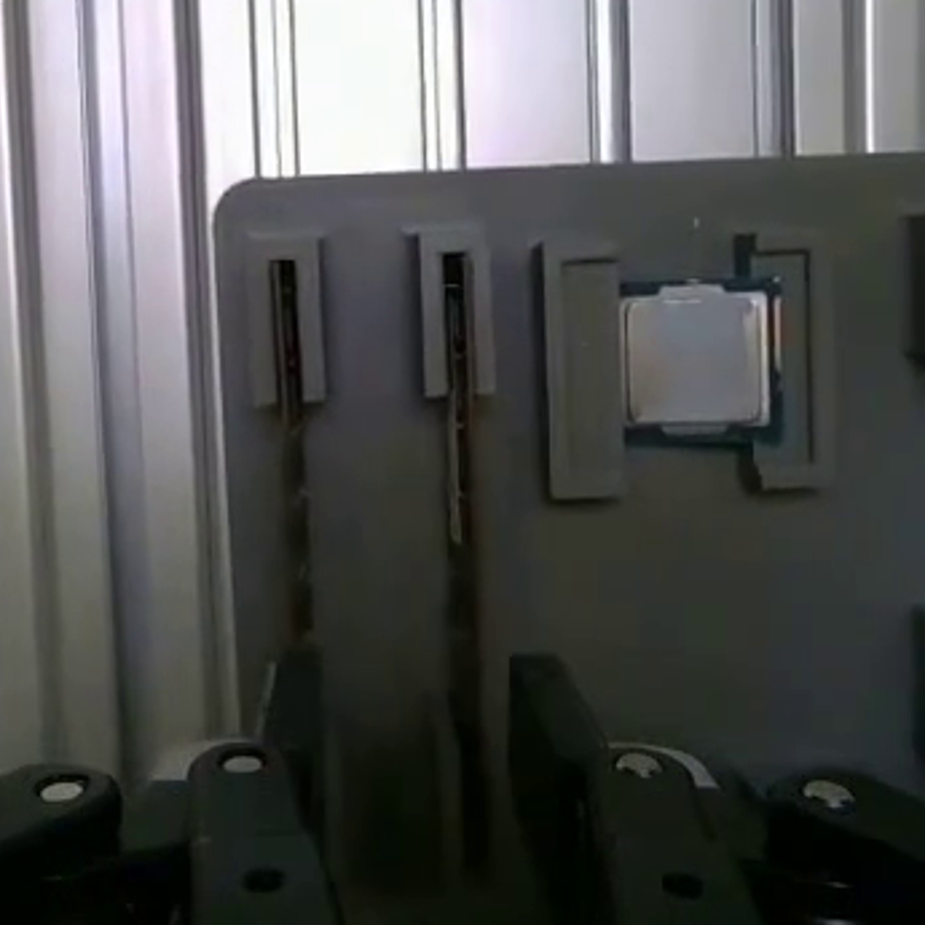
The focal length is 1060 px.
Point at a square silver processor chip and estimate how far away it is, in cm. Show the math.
Location: (695, 339)
Opposite edges: (698, 282), (698, 433)
Apparent size = 433 - 282 = 151 px
True size ≈ 3.3 cm
Depth = focal length × true size / apparent size = 1060 × 3.3 / 151 = 23.2 cm
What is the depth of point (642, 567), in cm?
24.4
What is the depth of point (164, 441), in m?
0.249
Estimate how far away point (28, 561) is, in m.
0.250
